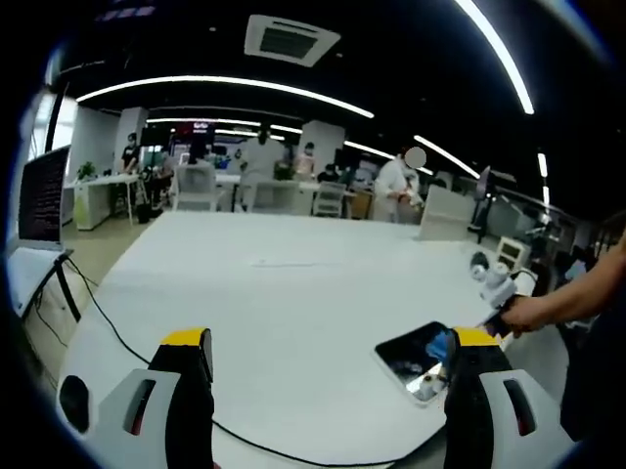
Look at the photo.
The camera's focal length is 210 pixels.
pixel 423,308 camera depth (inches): 20.4
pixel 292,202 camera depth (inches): 77.7
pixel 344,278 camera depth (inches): 24.8
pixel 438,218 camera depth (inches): 50.4
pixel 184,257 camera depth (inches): 21.3
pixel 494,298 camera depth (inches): 10.7
